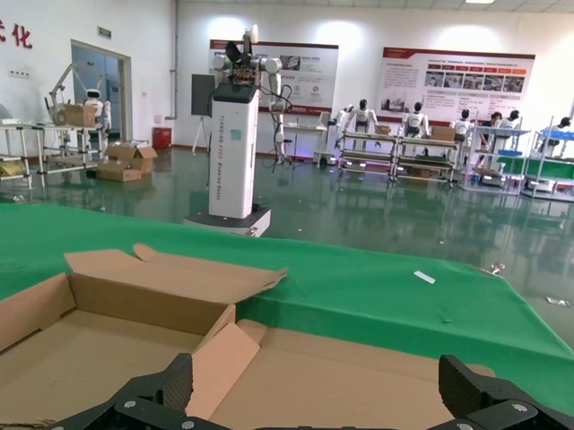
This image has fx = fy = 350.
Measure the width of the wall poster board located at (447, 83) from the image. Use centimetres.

111.0

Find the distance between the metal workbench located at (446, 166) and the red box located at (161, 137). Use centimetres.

509.0

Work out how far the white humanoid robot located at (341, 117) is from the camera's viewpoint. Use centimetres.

607.6

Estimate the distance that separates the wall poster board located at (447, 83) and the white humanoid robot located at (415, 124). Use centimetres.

86.6

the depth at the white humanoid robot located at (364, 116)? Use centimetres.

602.7

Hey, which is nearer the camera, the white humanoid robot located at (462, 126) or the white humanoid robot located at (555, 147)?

white humanoid robot located at (555, 147)

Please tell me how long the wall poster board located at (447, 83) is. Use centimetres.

241.8

